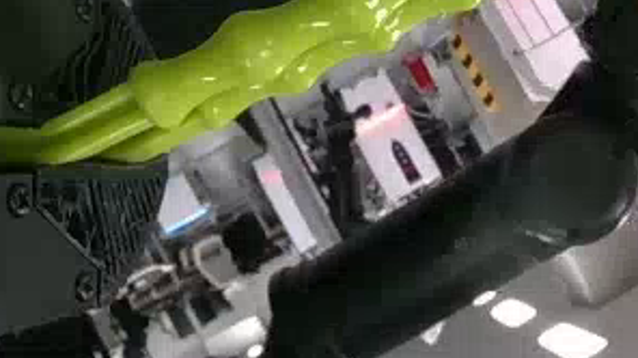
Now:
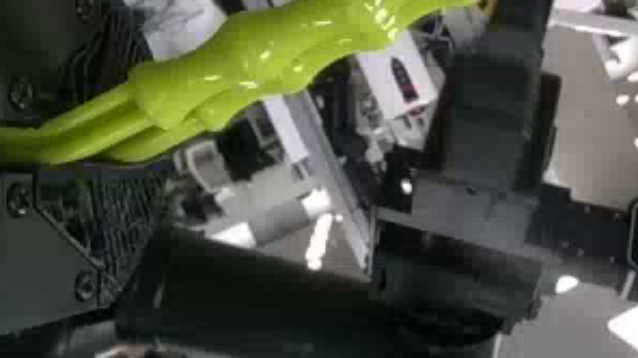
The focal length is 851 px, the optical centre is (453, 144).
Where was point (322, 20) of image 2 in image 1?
moved
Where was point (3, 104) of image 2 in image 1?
on the gripper
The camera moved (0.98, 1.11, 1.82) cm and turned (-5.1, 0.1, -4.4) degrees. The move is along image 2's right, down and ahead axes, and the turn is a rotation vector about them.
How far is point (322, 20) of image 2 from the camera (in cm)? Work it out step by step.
Match in image 1: it moved, so can't triangulate
Estimated depth ≈ 16.6 cm
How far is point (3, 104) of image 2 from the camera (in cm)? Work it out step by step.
Match in image 1: it moves with the camera, so can't triangulate
Estimated depth ≈ 16.4 cm
